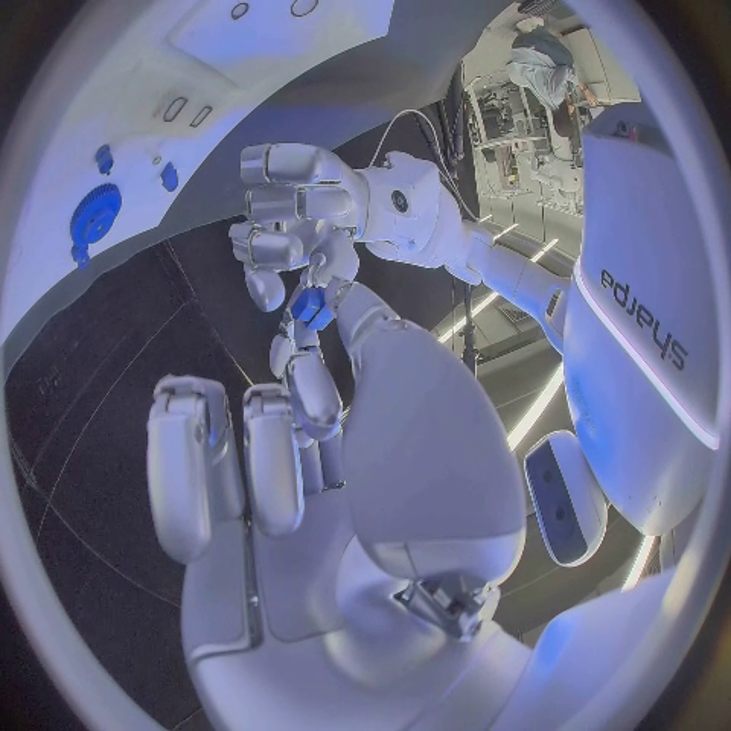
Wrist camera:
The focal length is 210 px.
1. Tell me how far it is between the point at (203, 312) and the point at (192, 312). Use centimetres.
5.4
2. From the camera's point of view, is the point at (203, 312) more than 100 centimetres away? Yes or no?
no
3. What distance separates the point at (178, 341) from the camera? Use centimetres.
60.9
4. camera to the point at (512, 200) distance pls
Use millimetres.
2913
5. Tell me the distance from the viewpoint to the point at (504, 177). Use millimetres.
2023
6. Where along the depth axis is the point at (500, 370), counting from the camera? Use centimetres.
250.2
